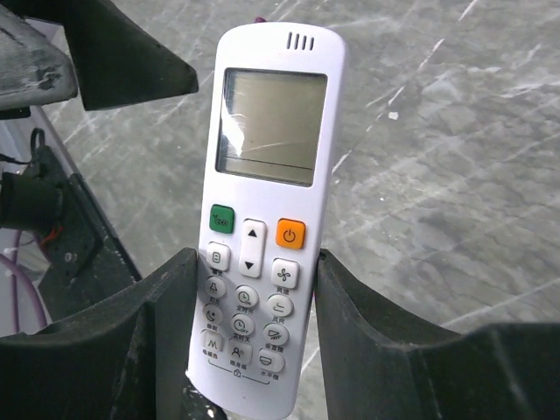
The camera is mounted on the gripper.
point x=0, y=301 camera distance (inches) = 19.2
point x=301, y=140 depth from viewpoint (inches) = 4.9
camera-to-point x=39, y=200 distance (inches) = 16.4
point x=332, y=186 compared to point x=519, y=262, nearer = point x=519, y=262
depth of point x=514, y=223 (inches) = 8.8
